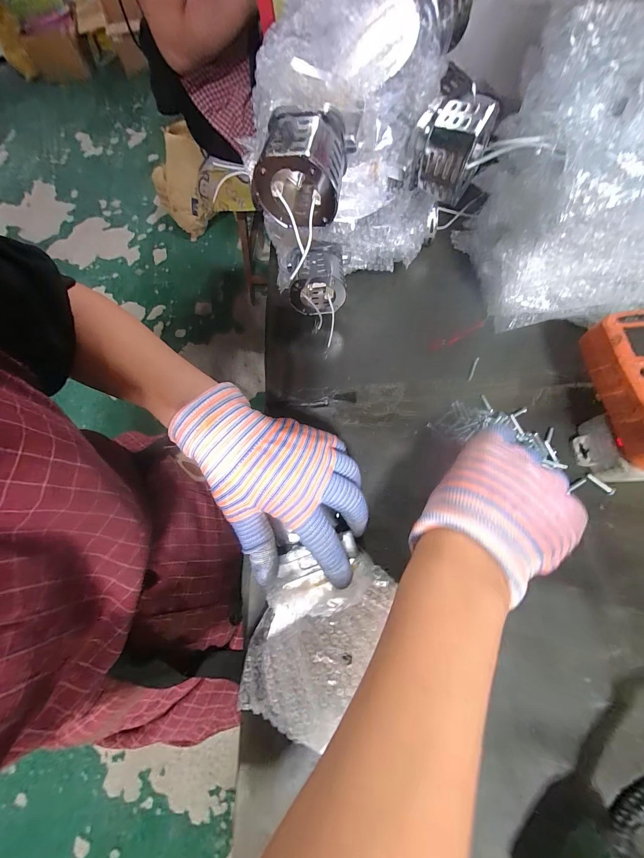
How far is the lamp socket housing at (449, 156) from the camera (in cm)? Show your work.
Endpoints: (479, 93), (435, 200)
Real size ≈ 9.2 cm
Apparent size = √((479 - 435)² + (200 - 93)²) = 116 px
Focal length ≈ 300 px
Distance = focal length × real size / apparent size = 300 × 9.2 / 116 = 23.8 cm
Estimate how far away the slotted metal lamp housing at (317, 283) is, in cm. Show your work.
Endpoints: (316, 242), (316, 316)
Real size ≈ 7.7 cm
Apparent size = 316 - 242 = 74 px
Distance = focal length × real size / apparent size = 300 × 7.7 / 74 = 31.2 cm
